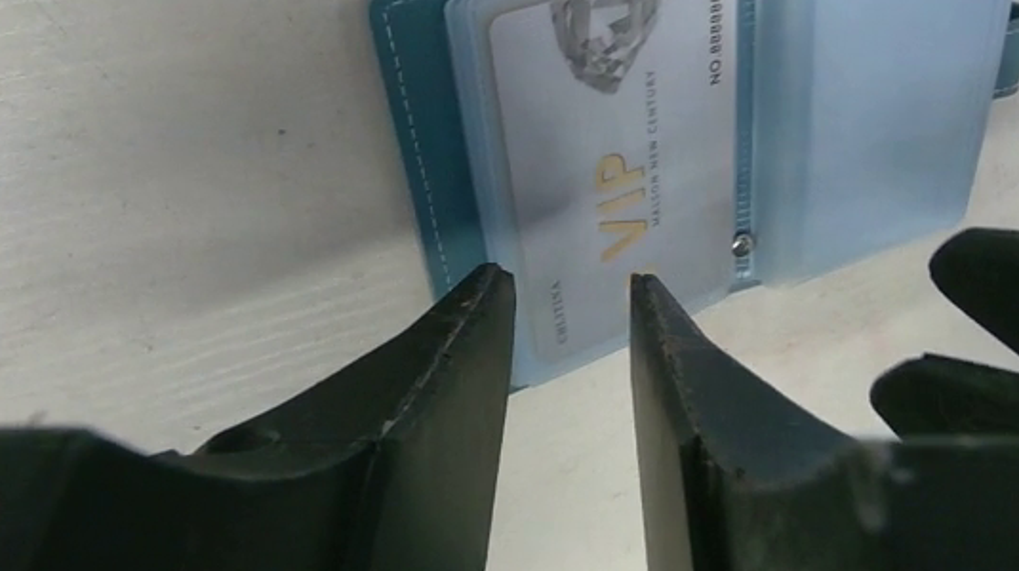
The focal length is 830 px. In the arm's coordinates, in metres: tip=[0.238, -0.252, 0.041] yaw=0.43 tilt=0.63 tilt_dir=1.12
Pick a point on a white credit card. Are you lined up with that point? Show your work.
White credit card: at (614, 54)
Spot straight below the gripper: (509, 224)
Offset right in the image ≈ 0.024 m
Offset up in the image ≈ 0.033 m
Image right, in the arm's axes = (cos(yaw), sin(yaw)) = (cos(0.43), sin(0.43)) = (0.909, 0.417)
Image up, in the arm's axes = (-sin(yaw), cos(yaw)) = (-0.417, 0.909)
Move = offset right × image right + offset up × image up = 0.024 × (0.909, 0.417) + 0.033 × (-0.417, 0.909) = (0.008, 0.040) m
Target = tip + move = (0.238, -0.252) + (0.008, 0.040) = (0.246, -0.212) m
Length of the move = √(0.008² + 0.040²) = 0.041 m
Lined up (within 0.02 m)? 0.041 ≥ 0.02, so no
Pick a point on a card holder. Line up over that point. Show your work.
Card holder: at (692, 86)
Spot straight below the gripper: (509, 224)
Offset right in the image ≈ 0.044 m
Offset up in the image ≈ 0.023 m
Image right, in the arm's axes = (cos(yaw), sin(yaw)) = (cos(0.43), sin(0.43)) = (0.909, 0.417)
Image up, in the arm's axes = (-sin(yaw), cos(yaw)) = (-0.417, 0.909)
Move = offset right × image right + offset up × image up = 0.044 × (0.909, 0.417) + 0.023 × (-0.417, 0.909) = (0.030, 0.039) m
Target = tip + move = (0.238, -0.252) + (0.030, 0.039) = (0.268, -0.213) m
Length of the move = √(0.030² + 0.039²) = 0.049 m
Lined up before moving (within 0.02 m)? 0.049 ≥ 0.02, so no
